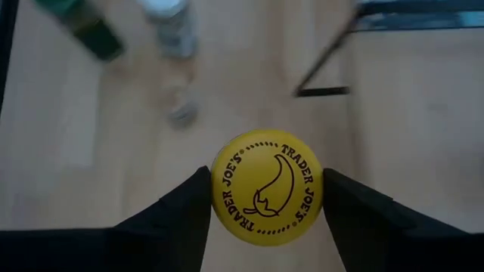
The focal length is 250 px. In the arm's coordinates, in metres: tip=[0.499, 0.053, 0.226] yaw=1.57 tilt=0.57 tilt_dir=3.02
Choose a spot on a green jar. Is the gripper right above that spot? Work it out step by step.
Green jar: pixel (78, 14)
Going straight down, the gripper lands at: (267, 178)
Error right in the image ≈ -0.173 m
Error up in the image ≈ 0.171 m
Image right, in the arm's axes = (cos(yaw), sin(yaw)) = (cos(1.57), sin(1.57)) = (0.001, 1.000)
Image up, in the arm's axes = (-sin(yaw), cos(yaw)) = (-1.000, 0.001)
Move = error right * image right + error up * image up = -0.173 * (0.001, 1.000) + 0.171 * (-1.000, 0.001) = (-0.171, -0.173) m
Goal = tip + move = (0.499, 0.053) + (-0.171, -0.173) = (0.328, -0.120) m
Length of the move = sqrt((-0.171)^2 + (-0.173)^2) = 0.243 m
Lined up (within 0.02 m)? 0.243 >= 0.02, so no
